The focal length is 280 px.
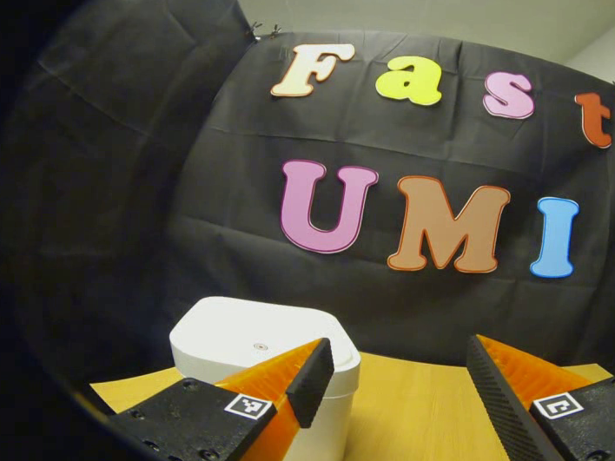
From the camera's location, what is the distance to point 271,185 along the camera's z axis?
84.7cm

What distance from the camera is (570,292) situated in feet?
1.679

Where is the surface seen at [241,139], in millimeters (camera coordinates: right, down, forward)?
(-251, -342, 898)

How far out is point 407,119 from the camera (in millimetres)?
719

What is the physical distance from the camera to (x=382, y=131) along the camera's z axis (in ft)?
2.425

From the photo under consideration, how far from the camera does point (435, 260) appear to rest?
0.678 m

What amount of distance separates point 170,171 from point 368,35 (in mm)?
936

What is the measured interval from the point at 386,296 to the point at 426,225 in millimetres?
257

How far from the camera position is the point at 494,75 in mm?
620

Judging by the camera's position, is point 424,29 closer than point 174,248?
No

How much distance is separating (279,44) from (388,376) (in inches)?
55.33

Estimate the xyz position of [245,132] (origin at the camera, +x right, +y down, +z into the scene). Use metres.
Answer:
(-0.239, -0.370, 0.895)

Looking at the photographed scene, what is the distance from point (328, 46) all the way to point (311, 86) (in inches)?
9.75

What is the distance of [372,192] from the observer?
2.427ft

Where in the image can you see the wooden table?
(413, 432)

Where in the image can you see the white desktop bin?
(256, 345)

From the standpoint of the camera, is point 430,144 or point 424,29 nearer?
point 430,144

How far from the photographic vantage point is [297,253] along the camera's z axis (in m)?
0.816

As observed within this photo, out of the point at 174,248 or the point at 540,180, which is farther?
the point at 174,248
